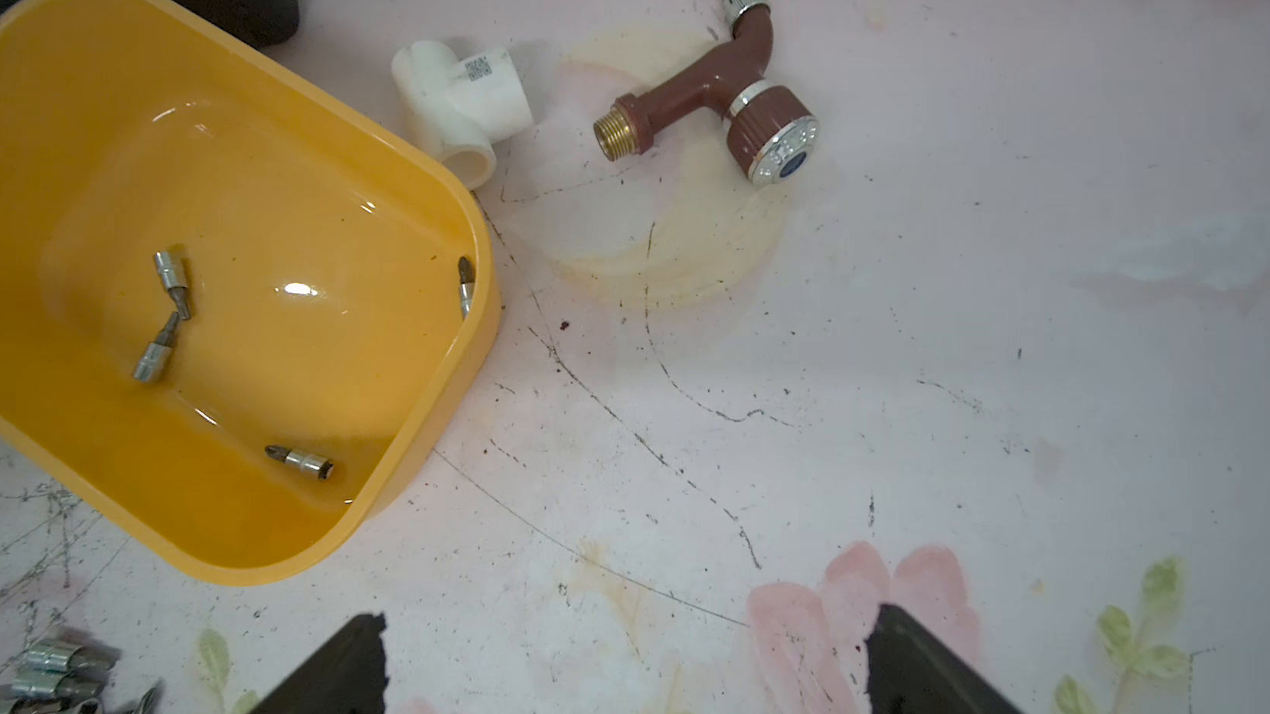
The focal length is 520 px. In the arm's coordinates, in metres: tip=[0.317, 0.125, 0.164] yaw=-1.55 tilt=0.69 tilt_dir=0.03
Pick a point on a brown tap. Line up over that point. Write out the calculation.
Brown tap: at (720, 103)
Where the gripper would land: (627, 539)
Gap right in the picture ≈ 0.045 m
Gap up in the picture ≈ 0.193 m
Picture right, in the arm's axes = (cos(yaw), sin(yaw)) = (cos(-1.55), sin(-1.55)) = (0.021, -1.000)
Picture up, in the arm's axes = (-sin(yaw), cos(yaw)) = (1.000, 0.021)
Move = gap right × picture right + gap up × picture up = 0.045 × (0.021, -1.000) + 0.193 × (1.000, 0.021) = (0.194, -0.041) m
Goal = tip + move = (0.317, 0.125) + (0.194, -0.041) = (0.511, 0.084) m
Length of the move = √(0.194² + (-0.041)²) = 0.198 m
Lined up before moving (within 0.02 m)? 0.198 ≥ 0.02, so no
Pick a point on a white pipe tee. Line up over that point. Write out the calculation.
White pipe tee: at (461, 94)
Where the gripper would land: (627, 539)
Gap right in the picture ≈ -0.077 m
Gap up in the picture ≈ 0.187 m
Picture right, in the arm's axes = (cos(yaw), sin(yaw)) = (cos(-1.55), sin(-1.55)) = (0.021, -1.000)
Picture up, in the arm's axes = (-sin(yaw), cos(yaw)) = (1.000, 0.021)
Move = gap right × picture right + gap up × picture up = -0.077 × (0.021, -1.000) + 0.187 × (1.000, 0.021) = (0.185, 0.081) m
Goal = tip + move = (0.317, 0.125) + (0.185, 0.081) = (0.502, 0.206) m
Length of the move = √(0.185² + 0.081²) = 0.202 m
Lined up before moving (within 0.02 m)? 0.202 ≥ 0.02, so no
